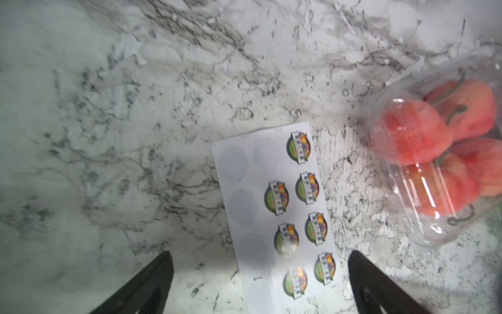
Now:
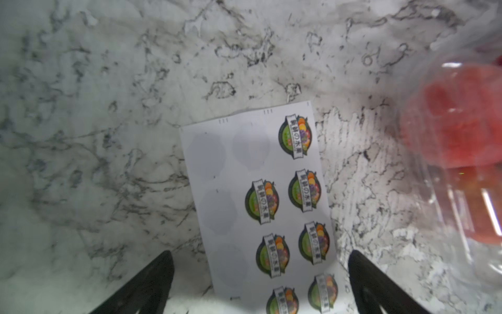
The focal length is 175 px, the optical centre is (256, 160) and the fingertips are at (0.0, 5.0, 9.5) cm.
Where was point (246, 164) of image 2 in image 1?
[264, 169]
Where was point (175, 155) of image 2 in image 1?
[208, 164]
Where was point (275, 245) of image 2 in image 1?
[287, 231]
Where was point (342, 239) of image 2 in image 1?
[336, 224]
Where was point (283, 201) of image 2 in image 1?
[292, 197]
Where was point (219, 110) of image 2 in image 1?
[242, 129]
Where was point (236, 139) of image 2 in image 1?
[256, 150]
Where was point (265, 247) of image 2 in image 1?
[280, 233]
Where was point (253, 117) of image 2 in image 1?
[268, 134]
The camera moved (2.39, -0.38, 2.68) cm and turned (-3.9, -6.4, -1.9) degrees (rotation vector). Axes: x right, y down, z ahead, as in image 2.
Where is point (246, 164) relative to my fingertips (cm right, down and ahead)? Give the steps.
Same point in image 1: (264, 169)
Lens distortion: small
Corrected for the turn = (264, 169) rotated by (3.9, 6.4, 1.9) degrees = (284, 158)
Parallax in x = 284 − 246 = 38 px
Pixels from centre = 284 − 256 = 28 px
Depth = (focal length × move right − pixels from centre × move ahead) / parallax = (175 × 2.39 − 28 × 2.68) / 38 = (418.25 − 75.04) / 38 = 343.21 / 38 = 9.0 cm
Right of the camera = (x − centre x) × depth / focal length = (246 − 256) × 9.0 / 175 = -0.5 cm
Down from the camera = (y − centre y) × depth / focal length = (164 − 160) × 9.0 / 175 = 0.2 cm
Offset = (right, down, depth) − fingertips = (-0.5, 0.2, 9.0) − (0.0, 5.0, 9.5) = (-0.5, -4.8, -0.5) cm
Would closing now pinch that exact spot? no
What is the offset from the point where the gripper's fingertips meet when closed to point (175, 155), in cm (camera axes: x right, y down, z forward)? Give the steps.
Same point in image 1: (208, 164)
Lens distortion: small
Corrected for the turn = (208, 164) rotated by (3.9, 6.4, 1.9) degrees = (229, 151)
Parallax in x = 229 − 175 = 54 px
Pixels from centre = 229 − 256 = -27 px
Depth = (focal length × move right − pixels from centre × move ahead) / parallax = (175 × 2.39 − (-27) × 2.68) / 54 = (418.25 − (-72.36)) / 54 = 490.61 / 54 = 9.1 cm
Right of the camera = (x − centre x) × depth / focal length = (175 − 256) × 9.1 / 175 = -4.2 cm
Down from the camera = (y − centre y) × depth / focal length = (155 − 160) × 9.1 / 175 = -0.3 cm
Offset = (right, down, depth) − fingertips = (-4.2, -0.3, 9.1) − (0.0, 5.0, 9.5) = (-4.2, -5.3, -0.4) cm
Would closing now pinch that exact spot? no
